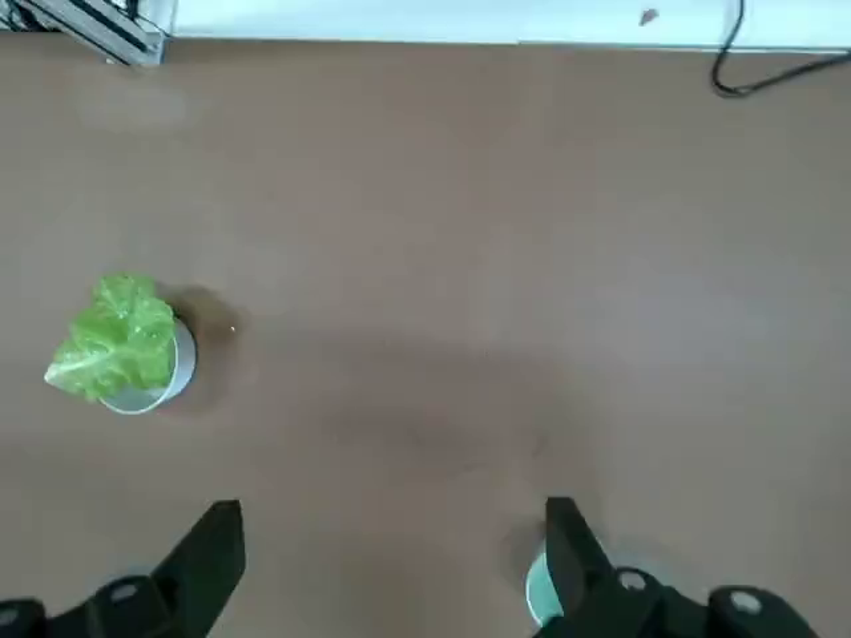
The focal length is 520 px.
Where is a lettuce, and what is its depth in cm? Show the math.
Location: (116, 348)
Opposite edges: (76, 319), (172, 367)
Size in the image = sqrt((172 - 76)**2 + (367 - 319)**2) = 107 px
Physical size ~ 11.0 cm
Distance from the camera = focal length * physical size / size in the image = 520 * 11.0 / 107 = 53.5 cm
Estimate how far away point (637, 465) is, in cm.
46.3
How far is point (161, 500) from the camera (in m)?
0.583
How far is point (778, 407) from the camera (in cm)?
43.7
